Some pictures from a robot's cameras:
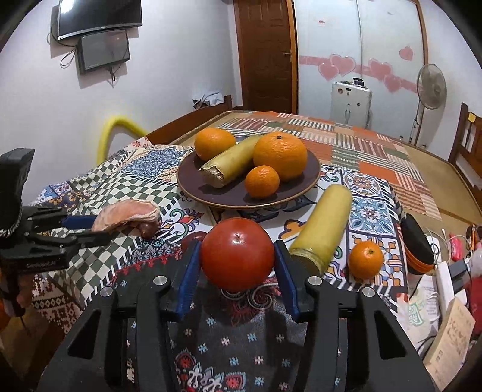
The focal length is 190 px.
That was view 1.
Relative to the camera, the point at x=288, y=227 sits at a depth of 7.3 inches.
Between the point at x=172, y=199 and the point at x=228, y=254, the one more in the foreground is the point at x=228, y=254.
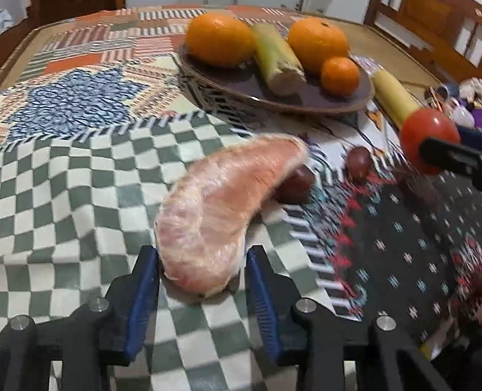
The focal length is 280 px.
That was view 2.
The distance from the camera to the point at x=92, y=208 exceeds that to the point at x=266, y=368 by 1.2 inches.
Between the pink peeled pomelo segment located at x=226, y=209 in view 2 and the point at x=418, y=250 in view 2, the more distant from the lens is the point at x=418, y=250 in view 2.
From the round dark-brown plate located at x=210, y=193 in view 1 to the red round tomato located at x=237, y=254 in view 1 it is 5.2 inches.
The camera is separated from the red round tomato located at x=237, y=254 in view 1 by 3.8 inches.
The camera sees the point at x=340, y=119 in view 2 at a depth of 8.9 inches.
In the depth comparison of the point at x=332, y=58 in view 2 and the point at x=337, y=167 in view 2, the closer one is the point at x=337, y=167 in view 2.
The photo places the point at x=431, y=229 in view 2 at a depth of 6.5 inches.
